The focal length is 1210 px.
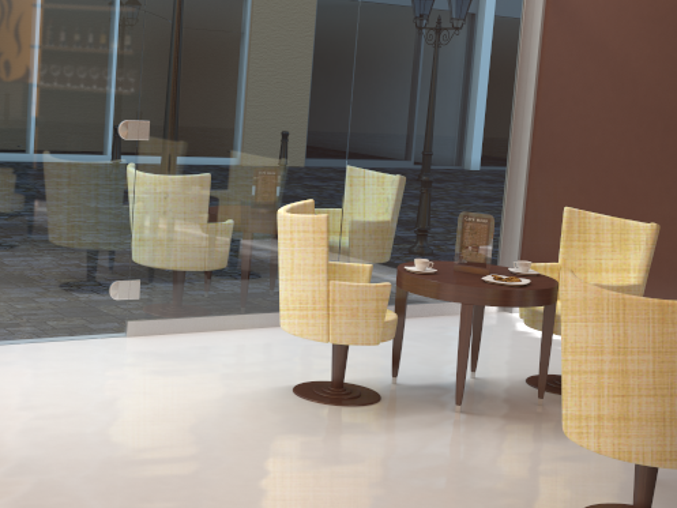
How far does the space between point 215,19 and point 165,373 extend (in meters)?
2.31

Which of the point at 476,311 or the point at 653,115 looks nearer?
the point at 476,311

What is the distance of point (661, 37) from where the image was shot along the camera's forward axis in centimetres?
833

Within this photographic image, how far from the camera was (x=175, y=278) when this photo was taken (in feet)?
25.1

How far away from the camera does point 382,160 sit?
336 inches

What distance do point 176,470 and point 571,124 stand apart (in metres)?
4.88

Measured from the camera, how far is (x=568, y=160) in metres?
9.00

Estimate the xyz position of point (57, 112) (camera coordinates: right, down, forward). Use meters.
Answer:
(-1.65, -0.83, 6.98)

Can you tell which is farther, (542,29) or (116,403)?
(542,29)

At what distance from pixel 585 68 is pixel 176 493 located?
520 cm

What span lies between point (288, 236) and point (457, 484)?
5.36ft

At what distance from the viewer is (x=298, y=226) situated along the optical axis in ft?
20.3

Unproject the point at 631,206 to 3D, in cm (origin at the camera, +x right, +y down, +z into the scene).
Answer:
(200, -33, 858)

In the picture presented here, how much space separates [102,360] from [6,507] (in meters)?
2.38

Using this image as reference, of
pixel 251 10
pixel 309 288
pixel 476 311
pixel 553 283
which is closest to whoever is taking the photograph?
pixel 309 288

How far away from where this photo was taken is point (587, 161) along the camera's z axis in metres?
8.86

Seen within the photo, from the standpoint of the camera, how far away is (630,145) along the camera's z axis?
857cm

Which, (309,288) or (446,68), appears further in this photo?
(446,68)

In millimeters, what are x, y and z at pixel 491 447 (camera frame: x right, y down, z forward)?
(721, 923, 5924)

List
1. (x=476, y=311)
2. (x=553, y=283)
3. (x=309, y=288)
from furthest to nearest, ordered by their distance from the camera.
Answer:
(x=476, y=311) → (x=553, y=283) → (x=309, y=288)

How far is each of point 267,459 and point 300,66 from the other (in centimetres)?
337

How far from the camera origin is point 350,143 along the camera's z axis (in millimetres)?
8348

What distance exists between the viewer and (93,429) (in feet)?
18.3
